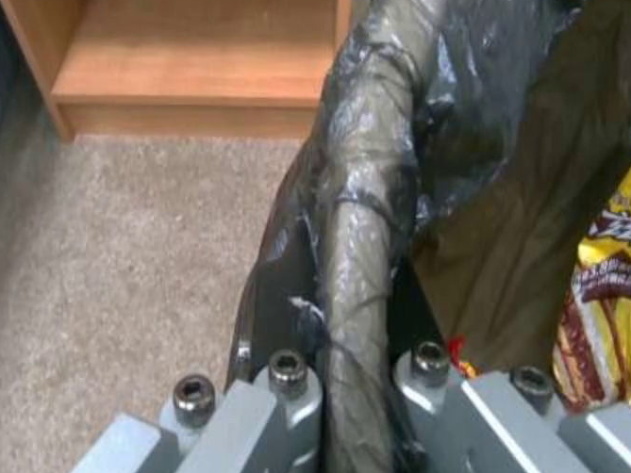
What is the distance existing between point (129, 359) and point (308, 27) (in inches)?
16.23

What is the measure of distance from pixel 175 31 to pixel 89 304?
1.042 feet

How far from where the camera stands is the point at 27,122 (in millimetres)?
661

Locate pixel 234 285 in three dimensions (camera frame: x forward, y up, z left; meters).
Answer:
(0.548, -0.045, 0.098)

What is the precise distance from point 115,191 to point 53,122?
15.9 cm

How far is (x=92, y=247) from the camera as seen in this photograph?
56.8 cm

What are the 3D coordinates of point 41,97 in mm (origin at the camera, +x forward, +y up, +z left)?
(685, 164, 431)

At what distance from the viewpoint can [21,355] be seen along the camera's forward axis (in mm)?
499

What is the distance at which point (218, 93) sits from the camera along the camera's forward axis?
1.961 ft

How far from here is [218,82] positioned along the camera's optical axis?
608mm

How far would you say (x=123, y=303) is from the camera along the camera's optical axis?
53.4cm

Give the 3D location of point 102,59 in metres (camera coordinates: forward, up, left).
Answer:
(0.625, 0.187, 0.300)

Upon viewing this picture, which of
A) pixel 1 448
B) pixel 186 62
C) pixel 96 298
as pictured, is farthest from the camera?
pixel 186 62

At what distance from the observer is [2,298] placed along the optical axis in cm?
53.1

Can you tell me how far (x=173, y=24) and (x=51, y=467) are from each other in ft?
1.54

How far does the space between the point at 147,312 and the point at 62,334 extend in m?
0.10

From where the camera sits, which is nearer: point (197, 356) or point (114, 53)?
point (197, 356)

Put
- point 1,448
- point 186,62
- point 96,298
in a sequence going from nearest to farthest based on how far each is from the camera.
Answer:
point 1,448 < point 96,298 < point 186,62

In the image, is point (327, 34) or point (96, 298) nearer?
point (96, 298)

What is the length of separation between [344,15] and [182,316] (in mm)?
316

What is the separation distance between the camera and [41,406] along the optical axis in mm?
475

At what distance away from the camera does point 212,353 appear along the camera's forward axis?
0.51 metres
